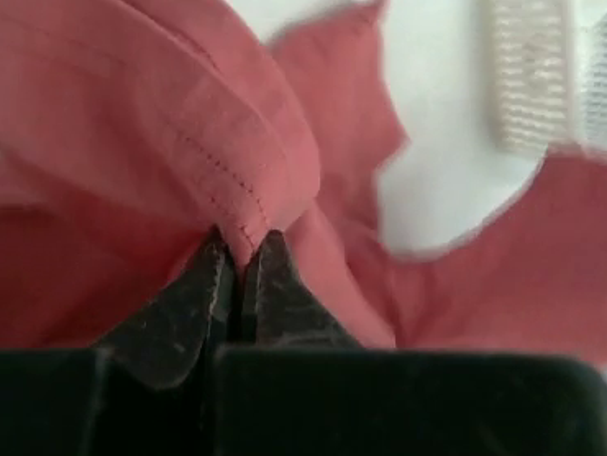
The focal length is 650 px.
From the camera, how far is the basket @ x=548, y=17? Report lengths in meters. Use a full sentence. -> The scene depth at the basket @ x=548, y=17 is 0.523m.
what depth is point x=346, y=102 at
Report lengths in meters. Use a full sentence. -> The z-distance from the camera to point x=346, y=102 is 0.440m.
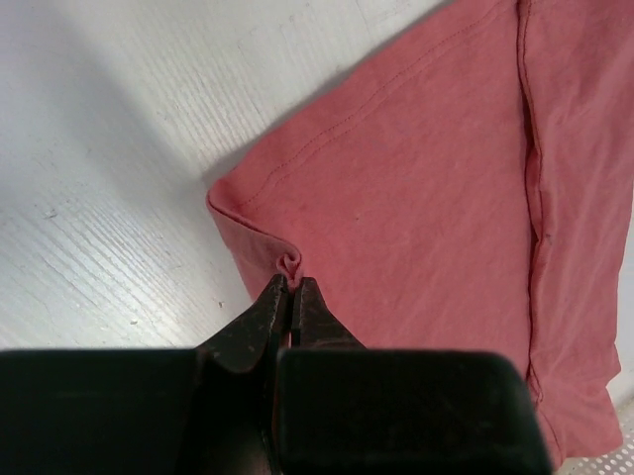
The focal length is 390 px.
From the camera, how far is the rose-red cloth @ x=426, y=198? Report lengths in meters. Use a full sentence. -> The scene depth at the rose-red cloth @ x=426, y=198 is 0.235m.
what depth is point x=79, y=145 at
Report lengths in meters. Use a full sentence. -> The z-distance from the camera to point x=79, y=145 is 0.149m.
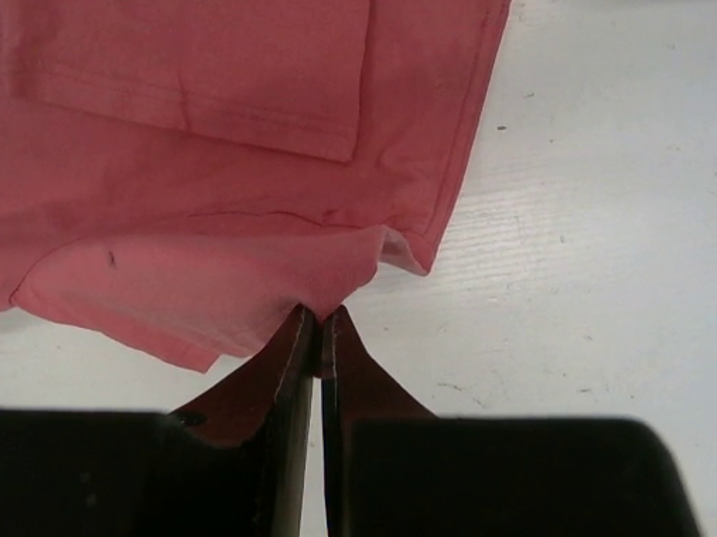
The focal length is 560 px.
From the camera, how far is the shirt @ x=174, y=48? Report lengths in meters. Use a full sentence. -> The scene depth at the shirt @ x=174, y=48 is 0.283m.
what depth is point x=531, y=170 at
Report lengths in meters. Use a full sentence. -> The z-distance from the camera to point x=531, y=170 is 0.307m.
